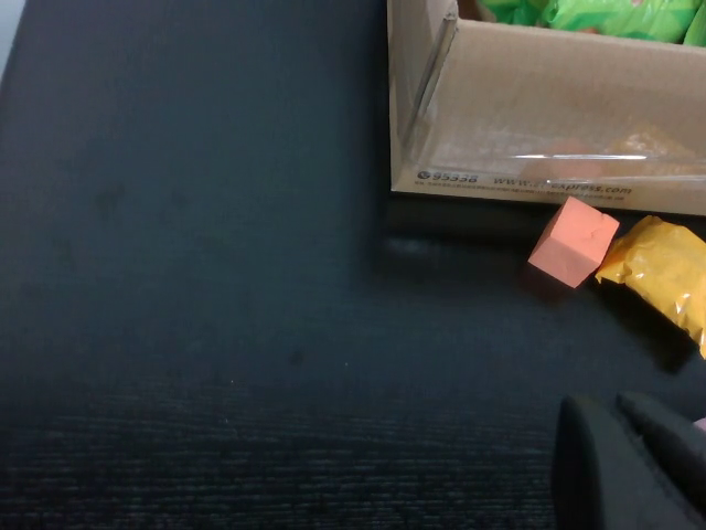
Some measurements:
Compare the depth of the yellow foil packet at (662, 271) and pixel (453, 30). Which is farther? yellow foil packet at (662, 271)
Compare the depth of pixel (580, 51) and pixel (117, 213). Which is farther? pixel (117, 213)
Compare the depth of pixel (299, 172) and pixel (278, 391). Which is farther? pixel (299, 172)
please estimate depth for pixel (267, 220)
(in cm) 44.3
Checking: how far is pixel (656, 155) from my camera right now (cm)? 41.2
